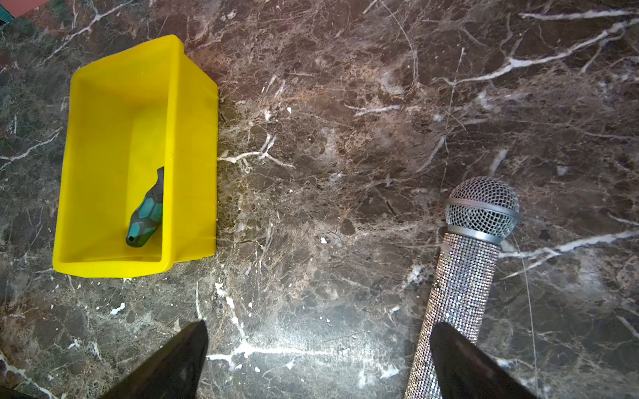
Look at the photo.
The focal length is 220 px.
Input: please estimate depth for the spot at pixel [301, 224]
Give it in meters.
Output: 0.256 m
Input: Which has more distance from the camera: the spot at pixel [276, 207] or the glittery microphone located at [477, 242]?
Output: the spot at pixel [276, 207]
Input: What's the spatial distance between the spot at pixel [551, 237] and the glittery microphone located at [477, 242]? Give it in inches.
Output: 3.1 in
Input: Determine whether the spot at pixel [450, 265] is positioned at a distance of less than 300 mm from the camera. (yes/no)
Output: yes
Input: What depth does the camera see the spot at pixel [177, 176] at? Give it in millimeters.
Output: 220 mm
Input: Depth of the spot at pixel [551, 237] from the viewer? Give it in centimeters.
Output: 18.8 cm
